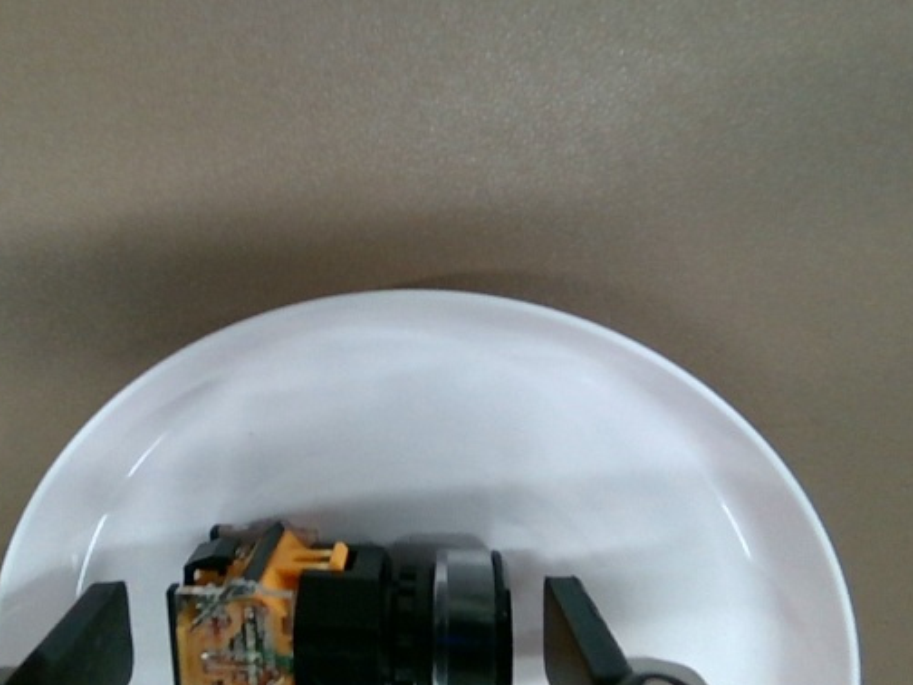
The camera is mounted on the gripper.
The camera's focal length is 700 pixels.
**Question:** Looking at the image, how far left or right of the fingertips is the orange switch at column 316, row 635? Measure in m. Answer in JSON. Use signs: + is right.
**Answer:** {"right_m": -0.002}

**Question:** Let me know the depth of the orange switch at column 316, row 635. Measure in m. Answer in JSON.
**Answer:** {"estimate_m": 0.135}

